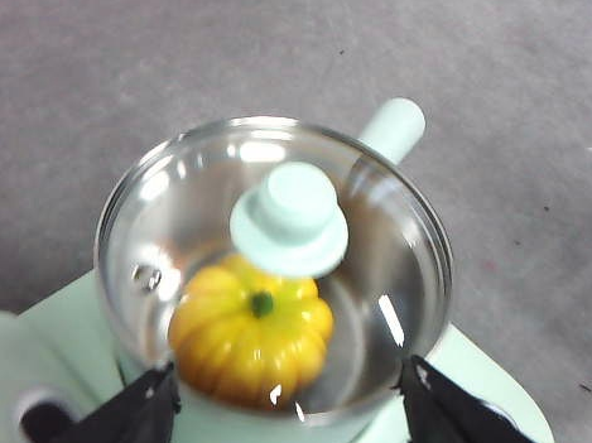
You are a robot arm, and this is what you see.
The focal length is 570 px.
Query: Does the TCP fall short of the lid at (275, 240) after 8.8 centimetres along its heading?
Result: Yes
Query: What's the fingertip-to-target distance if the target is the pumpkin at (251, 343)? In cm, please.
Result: 14.7
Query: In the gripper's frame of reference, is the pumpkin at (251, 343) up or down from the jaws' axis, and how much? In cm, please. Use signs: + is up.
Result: -6.9
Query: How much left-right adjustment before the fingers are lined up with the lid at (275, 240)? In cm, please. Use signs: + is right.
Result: -0.7
